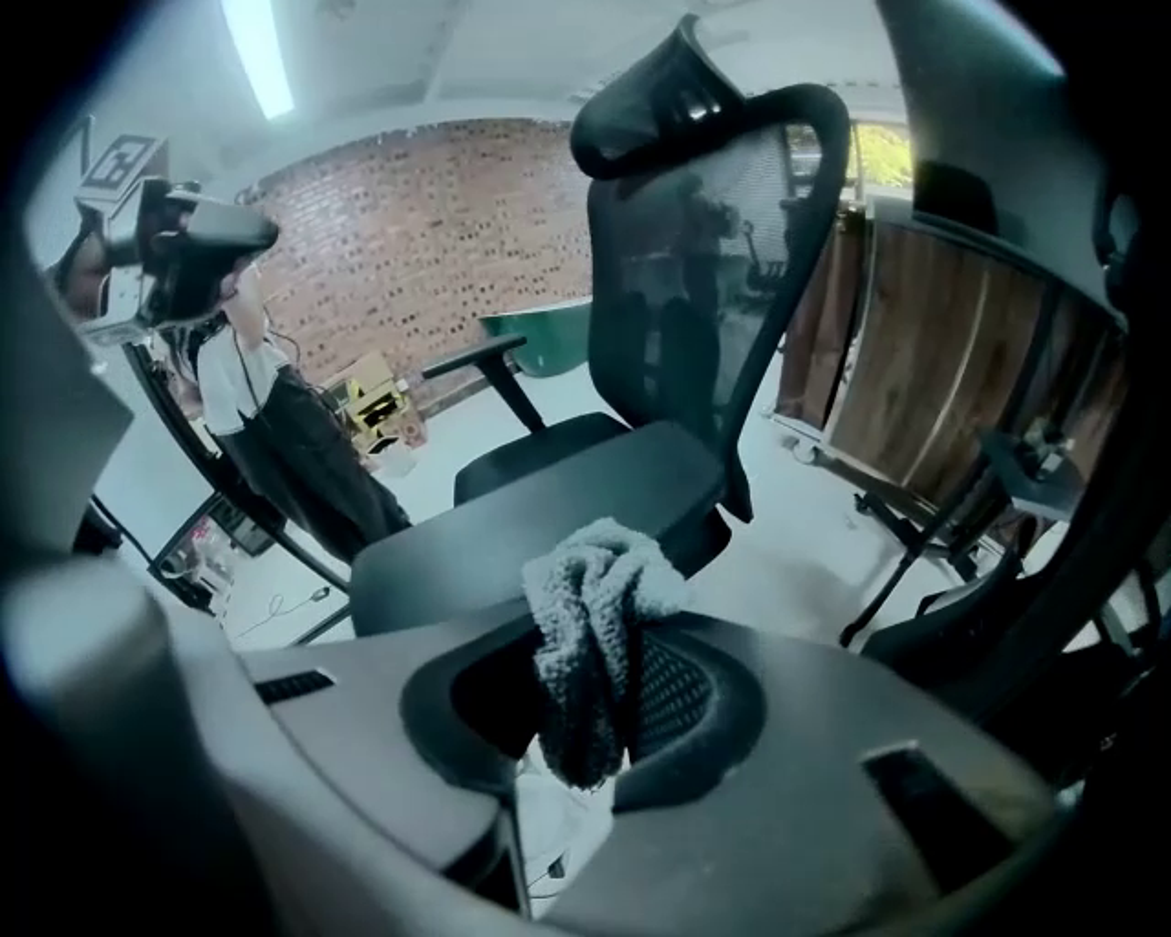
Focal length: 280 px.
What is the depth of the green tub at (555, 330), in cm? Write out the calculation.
Real size ~ 66.7 cm
Edge pixels: (534, 307), (546, 376)
Size in pixels = sqrt((546 - 534)**2 + (376 - 307)**2) = 70 px
Depth = focal length * real size / size in pixels = 280 * 66.7 / 70 = 266.8 cm
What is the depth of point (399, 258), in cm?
184.4
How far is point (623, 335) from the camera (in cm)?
47.5
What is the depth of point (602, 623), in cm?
8.1
